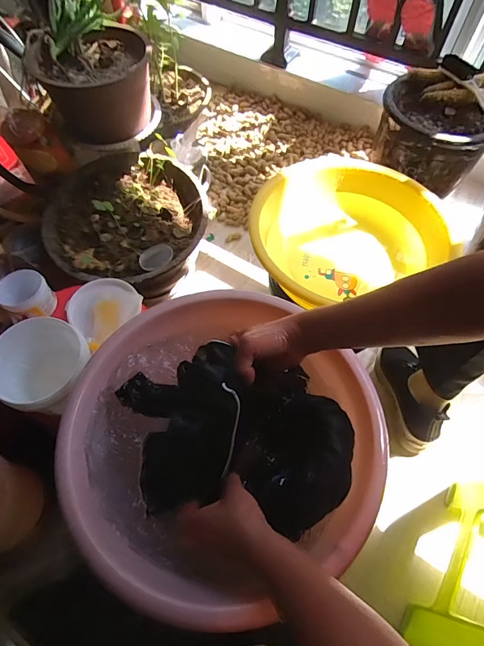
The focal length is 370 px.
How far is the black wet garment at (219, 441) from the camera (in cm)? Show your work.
Edge pixels: (143, 442), (355, 441)
Real span ≈ 24.7 cm
Span in pixels = √((355 − 143)² + (442 − 441)²) = 212 px
Depth = focal length × real span ÷ span in pixels = 370 × 24.7 ÷ 212 = 43.1 cm
